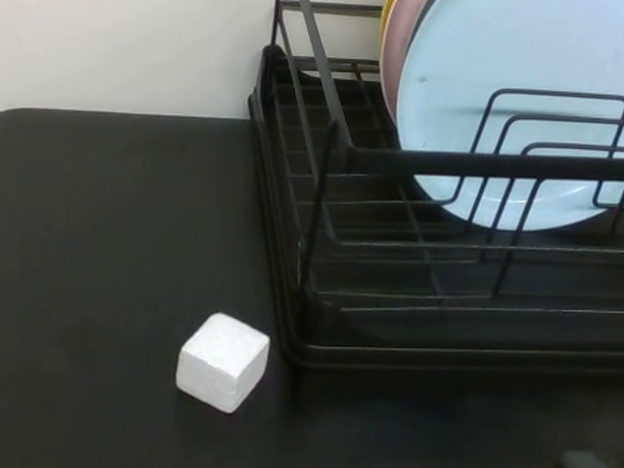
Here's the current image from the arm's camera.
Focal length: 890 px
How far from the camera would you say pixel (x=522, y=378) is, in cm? About 49.6 centimeters
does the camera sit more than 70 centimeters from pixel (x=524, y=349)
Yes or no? No
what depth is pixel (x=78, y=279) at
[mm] About 518 millimeters
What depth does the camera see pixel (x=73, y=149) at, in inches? About 25.0 inches
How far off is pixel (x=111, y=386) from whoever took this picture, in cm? About 45.2 centimeters
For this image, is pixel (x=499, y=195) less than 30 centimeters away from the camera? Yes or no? No
